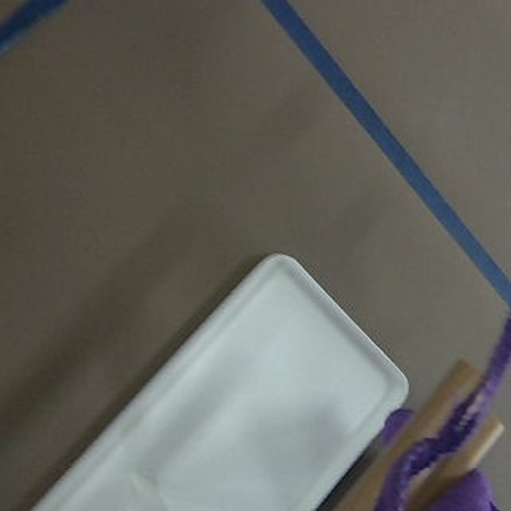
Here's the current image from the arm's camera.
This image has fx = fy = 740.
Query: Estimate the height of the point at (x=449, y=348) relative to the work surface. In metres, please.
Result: 0.000
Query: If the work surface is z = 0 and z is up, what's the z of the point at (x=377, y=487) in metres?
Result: 0.171
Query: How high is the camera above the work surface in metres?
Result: 0.329
